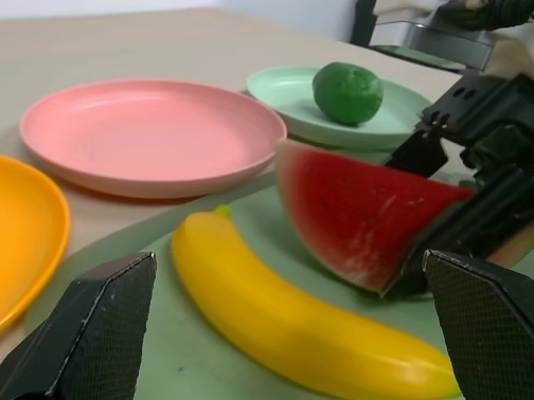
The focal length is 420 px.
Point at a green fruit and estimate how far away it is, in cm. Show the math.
Position in the image: (346, 93)
Opposite edges: (312, 83), (380, 105)
Span in the image = sqrt((380 - 312)^2 + (105 - 83)^2) = 71 px
Physical span: about 6.8 cm
Depth = focal length * physical span / span in the image = 420 * 6.8 / 71 = 40.2 cm
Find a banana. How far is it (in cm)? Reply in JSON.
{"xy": [306, 328], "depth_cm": 15.8}
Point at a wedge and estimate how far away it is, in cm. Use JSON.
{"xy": [359, 222], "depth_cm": 19.0}
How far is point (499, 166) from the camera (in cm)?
17.2
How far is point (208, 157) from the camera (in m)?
0.327
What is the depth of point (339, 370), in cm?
14.8
